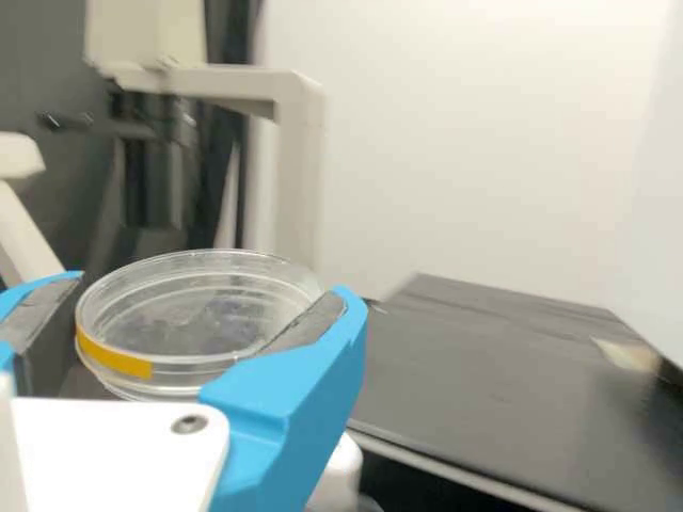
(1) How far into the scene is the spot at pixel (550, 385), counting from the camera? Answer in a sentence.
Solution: The range from the camera to the spot at pixel (550, 385) is 450 millimeters.
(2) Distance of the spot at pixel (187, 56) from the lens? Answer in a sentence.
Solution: The spot at pixel (187, 56) is at a depth of 360 millimeters.
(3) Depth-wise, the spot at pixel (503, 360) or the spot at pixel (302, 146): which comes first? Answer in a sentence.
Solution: For the spot at pixel (503, 360) versus the spot at pixel (302, 146), closer to the camera is the spot at pixel (302, 146).
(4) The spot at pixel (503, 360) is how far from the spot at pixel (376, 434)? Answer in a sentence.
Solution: The spot at pixel (376, 434) and the spot at pixel (503, 360) sit about 209 millimeters from each other.
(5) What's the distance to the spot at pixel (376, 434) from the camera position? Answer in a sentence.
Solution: In camera coordinates, the spot at pixel (376, 434) has a depth of 350 millimeters.
